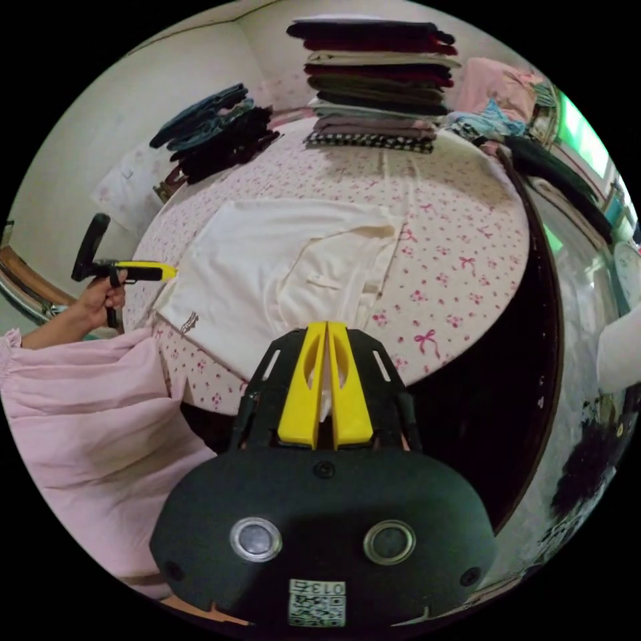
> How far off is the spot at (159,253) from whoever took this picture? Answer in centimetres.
45.3 centimetres
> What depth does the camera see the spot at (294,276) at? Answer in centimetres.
27.5 centimetres
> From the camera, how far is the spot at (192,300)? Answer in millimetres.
319 millimetres
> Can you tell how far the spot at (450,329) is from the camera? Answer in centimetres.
19.9 centimetres
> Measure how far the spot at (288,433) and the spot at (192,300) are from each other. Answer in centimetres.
36.3 centimetres
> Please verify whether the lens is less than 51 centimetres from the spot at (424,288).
Yes
